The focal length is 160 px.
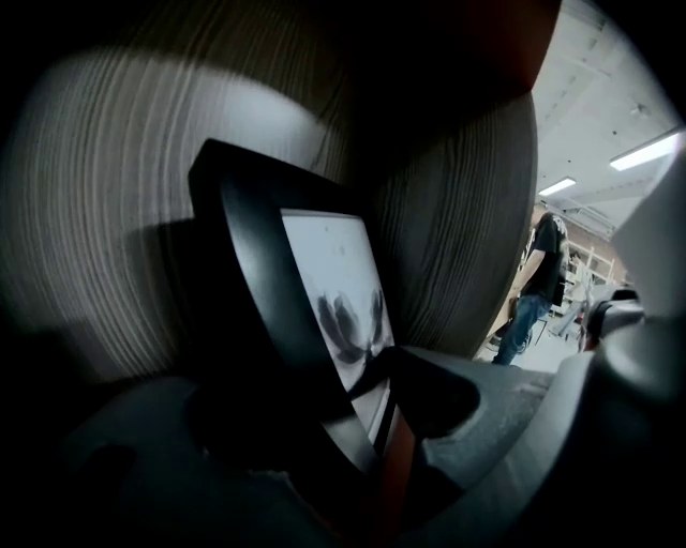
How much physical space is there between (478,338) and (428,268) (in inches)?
2.92

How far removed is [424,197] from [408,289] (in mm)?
74

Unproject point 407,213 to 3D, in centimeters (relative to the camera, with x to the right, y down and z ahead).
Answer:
(5.0, -4.5, 11.6)

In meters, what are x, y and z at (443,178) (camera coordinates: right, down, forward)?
(0.071, -0.067, 0.095)

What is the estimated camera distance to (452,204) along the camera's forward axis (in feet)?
0.32

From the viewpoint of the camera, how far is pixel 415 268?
12.3 cm

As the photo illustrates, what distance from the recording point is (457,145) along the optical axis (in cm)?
8.2

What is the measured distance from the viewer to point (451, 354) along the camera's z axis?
0.388 ft

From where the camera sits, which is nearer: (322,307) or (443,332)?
(322,307)

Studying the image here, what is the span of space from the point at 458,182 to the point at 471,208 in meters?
0.02

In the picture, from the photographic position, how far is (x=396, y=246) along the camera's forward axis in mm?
128

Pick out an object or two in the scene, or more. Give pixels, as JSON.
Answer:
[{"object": "person", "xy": [540, 279]}]

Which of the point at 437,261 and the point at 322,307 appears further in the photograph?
the point at 437,261

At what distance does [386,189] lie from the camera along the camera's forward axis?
0.12 m

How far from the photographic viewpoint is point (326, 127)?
7.5 centimetres

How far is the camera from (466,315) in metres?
0.11

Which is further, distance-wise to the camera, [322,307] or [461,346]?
[461,346]
